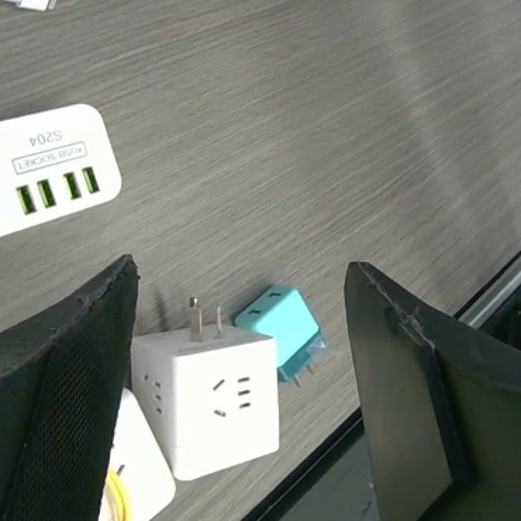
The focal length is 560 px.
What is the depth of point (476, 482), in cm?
6.8
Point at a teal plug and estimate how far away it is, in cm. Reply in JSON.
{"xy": [279, 314], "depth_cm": 33.1}
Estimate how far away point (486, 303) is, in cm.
49.0
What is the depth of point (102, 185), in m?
0.268
